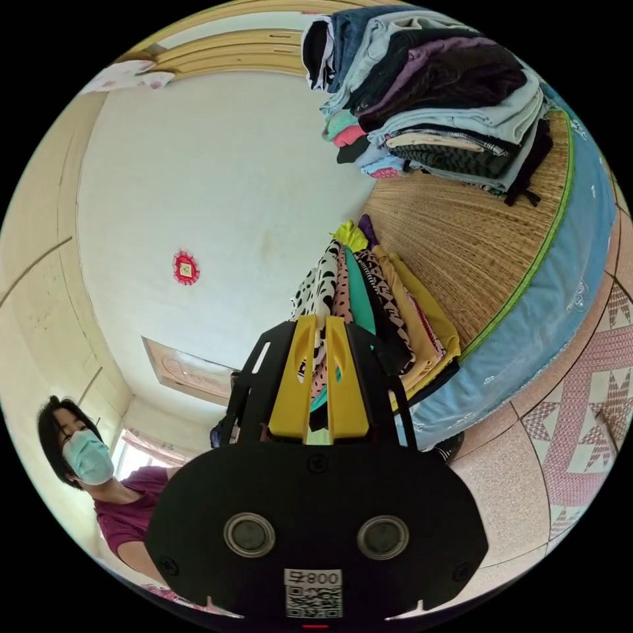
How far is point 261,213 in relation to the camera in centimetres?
89.6

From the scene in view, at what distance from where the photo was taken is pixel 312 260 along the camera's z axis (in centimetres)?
107.7

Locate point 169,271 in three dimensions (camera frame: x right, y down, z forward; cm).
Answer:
(-114.0, -38.2, 110.0)

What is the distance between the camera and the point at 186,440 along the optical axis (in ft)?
8.06

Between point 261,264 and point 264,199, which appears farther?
point 261,264

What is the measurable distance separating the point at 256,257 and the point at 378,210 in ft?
2.48

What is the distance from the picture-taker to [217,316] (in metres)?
1.38

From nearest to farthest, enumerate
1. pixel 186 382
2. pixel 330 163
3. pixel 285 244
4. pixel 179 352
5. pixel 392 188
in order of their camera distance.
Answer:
1. pixel 392 188
2. pixel 330 163
3. pixel 285 244
4. pixel 179 352
5. pixel 186 382

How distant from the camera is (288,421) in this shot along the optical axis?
0.205ft

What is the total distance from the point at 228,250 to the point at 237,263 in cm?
9.9

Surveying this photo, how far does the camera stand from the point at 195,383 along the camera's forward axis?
7.229 ft

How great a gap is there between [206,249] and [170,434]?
11.524ft

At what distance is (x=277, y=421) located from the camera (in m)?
0.06

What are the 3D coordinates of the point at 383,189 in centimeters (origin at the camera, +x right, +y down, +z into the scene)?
(27.0, -56.0, 63.6)

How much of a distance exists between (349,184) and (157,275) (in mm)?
1512

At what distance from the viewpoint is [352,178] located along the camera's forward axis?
2.504 feet

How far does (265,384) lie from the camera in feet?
0.24

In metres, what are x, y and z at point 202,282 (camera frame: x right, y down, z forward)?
(-0.848, -0.290, 1.173)

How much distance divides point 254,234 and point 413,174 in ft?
2.88

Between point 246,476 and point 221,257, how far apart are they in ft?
4.20

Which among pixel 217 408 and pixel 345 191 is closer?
pixel 345 191

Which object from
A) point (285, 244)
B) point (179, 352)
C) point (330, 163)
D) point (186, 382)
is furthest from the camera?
point (186, 382)

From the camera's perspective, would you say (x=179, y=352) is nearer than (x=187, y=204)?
No
